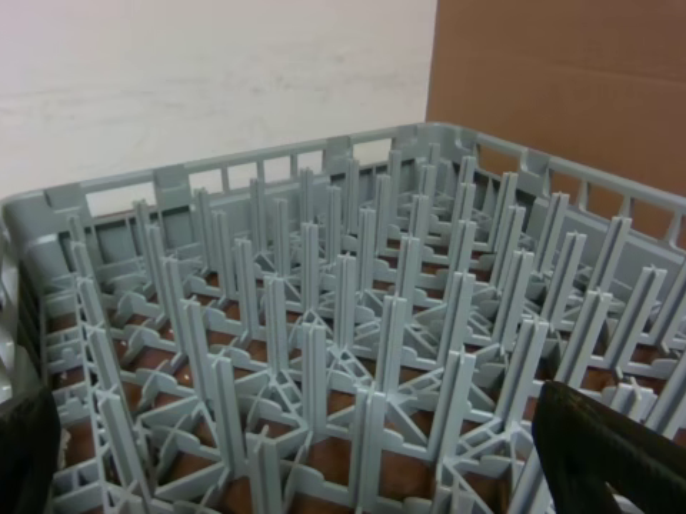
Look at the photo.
Q: Is it more than 400 millimeters from the camera to the spot at pixel (x=402, y=197)?
A: Yes
Q: If you stretched a string from the spot at pixel (x=240, y=157) straight to the spot at pixel (x=402, y=197), how long would it be in mm? Roughly is fine. Reply in plain English.
A: From the spot at pixel (x=240, y=157) to the spot at pixel (x=402, y=197) it is 196 millimeters.
Q: How far does the camera sit from the spot at pixel (x=297, y=431) in mm? Roughly is fine. Reply in plain English.
A: The photo places the spot at pixel (x=297, y=431) at a depth of 272 millimeters.
Q: the spot at pixel (x=49, y=364) vs the spot at pixel (x=240, y=157), which is further away
Reply in plain English.
A: Measured from the camera, the farther of the spot at pixel (x=49, y=364) and the spot at pixel (x=240, y=157) is the spot at pixel (x=240, y=157).
Q: What is the depth value of the spot at pixel (x=650, y=137) in mm? Roughly is fine. Reply in plain English.
A: Measured from the camera, the spot at pixel (x=650, y=137) is 435 millimeters away.
Q: Please determine how far apart the spot at pixel (x=606, y=42) and the spot at pixel (x=297, y=431) are. (Unit: mm) Roughly is fine. Reply in plain English.
A: A string stretched from the spot at pixel (x=606, y=42) to the spot at pixel (x=297, y=431) would measure 449 millimeters.
Q: What distance is the spot at pixel (x=606, y=42) from the camera at in mm? Roughly is fine. Reply in plain English.
A: The estimated depth of the spot at pixel (x=606, y=42) from the camera is 456 millimeters.
